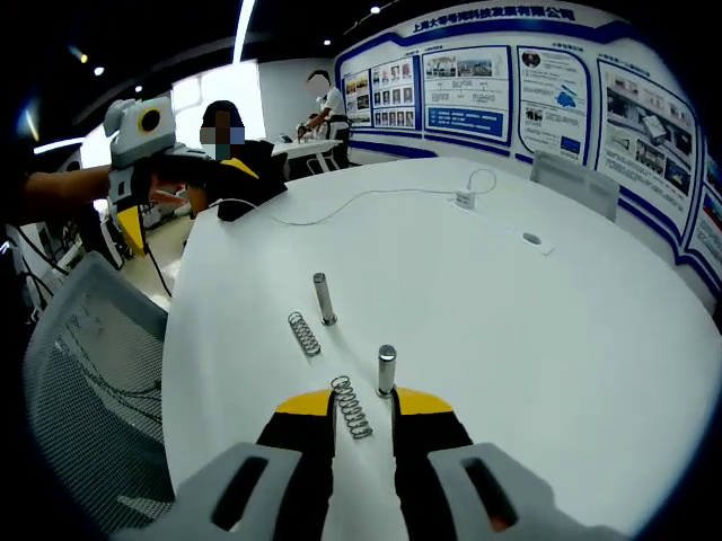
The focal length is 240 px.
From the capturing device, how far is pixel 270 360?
0.206 m

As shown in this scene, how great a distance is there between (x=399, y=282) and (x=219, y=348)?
0.224m

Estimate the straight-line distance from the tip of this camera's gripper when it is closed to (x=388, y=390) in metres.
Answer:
0.052

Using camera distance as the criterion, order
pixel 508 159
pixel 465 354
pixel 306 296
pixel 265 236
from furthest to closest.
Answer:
pixel 508 159 → pixel 265 236 → pixel 306 296 → pixel 465 354

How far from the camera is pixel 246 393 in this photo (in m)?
0.176

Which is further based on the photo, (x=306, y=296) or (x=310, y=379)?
(x=306, y=296)

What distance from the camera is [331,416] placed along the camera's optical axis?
8.4 centimetres

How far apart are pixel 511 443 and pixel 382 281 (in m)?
0.226

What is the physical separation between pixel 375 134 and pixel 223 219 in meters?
3.687

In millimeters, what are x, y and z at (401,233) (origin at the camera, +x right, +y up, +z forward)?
(59, 75, 386)

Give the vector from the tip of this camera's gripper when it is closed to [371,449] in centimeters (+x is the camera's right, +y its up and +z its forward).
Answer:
(0.1, -6.0, 1.4)

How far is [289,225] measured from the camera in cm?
44.5

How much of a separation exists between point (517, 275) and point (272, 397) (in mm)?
327

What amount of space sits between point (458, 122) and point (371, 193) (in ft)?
7.538

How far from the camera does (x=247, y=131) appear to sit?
3411mm

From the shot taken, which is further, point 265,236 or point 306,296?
point 265,236

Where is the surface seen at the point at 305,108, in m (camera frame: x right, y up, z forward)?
(-1.162, 3.313, 3.657)

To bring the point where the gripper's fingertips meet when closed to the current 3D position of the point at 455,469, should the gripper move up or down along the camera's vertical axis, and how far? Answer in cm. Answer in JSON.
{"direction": "up", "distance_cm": 1.6}

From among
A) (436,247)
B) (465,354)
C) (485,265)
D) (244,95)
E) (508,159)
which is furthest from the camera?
(244,95)

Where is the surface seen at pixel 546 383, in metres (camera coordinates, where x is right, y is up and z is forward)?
(0.167, -0.096, 0.156)

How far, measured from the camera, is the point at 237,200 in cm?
50.8

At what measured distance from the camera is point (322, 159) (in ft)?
6.688

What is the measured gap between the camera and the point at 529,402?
147mm

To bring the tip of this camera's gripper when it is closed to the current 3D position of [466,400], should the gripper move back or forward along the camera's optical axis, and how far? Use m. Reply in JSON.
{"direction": "forward", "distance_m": 0.037}

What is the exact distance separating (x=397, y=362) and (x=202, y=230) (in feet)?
1.859

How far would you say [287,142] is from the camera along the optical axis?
9.332 ft

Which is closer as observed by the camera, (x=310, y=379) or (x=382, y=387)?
(x=382, y=387)
